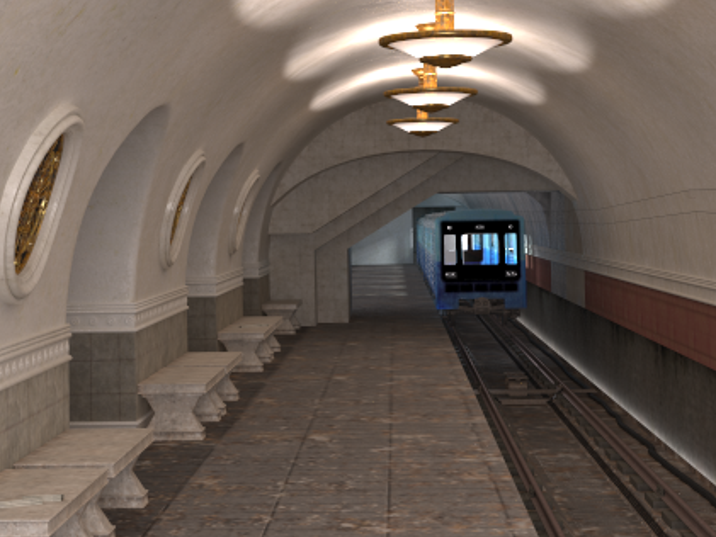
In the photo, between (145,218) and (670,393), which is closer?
(145,218)

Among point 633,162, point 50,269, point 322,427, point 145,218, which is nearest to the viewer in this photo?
point 50,269

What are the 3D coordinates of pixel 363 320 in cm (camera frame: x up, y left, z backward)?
(-98, -9, -2881)

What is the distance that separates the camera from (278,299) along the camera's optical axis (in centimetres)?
2708

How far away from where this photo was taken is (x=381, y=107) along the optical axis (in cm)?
2566

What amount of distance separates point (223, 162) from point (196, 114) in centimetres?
517

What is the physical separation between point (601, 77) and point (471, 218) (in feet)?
67.0

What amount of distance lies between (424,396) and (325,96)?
5.78 meters

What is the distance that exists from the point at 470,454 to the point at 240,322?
9.33m

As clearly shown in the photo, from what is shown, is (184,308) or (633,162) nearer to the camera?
(184,308)

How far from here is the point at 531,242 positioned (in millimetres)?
36600

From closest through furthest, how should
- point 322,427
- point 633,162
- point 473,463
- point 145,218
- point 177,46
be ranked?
point 177,46, point 473,463, point 145,218, point 322,427, point 633,162

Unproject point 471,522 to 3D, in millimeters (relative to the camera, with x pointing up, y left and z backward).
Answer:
(-1598, -716, -9679)

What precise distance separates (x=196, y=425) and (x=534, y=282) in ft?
76.9

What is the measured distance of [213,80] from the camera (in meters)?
12.9

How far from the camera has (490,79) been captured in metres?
21.1

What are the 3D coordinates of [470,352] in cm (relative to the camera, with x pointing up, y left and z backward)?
(-183, -245, -3327)

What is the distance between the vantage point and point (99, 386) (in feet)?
43.6

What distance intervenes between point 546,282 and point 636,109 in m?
17.4

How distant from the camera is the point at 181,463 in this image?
1217 cm

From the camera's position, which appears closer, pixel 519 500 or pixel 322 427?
pixel 519 500

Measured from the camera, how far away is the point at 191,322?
63.3ft

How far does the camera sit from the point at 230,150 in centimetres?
1710
